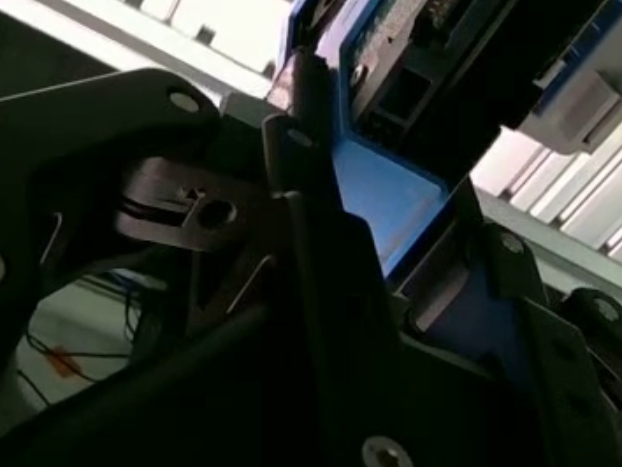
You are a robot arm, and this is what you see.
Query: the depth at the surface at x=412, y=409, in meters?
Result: 0.074 m
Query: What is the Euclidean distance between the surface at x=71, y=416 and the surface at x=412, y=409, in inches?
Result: 1.3 in
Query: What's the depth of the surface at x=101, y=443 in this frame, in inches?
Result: 2.5 in
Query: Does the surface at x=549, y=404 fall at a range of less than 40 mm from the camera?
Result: nope
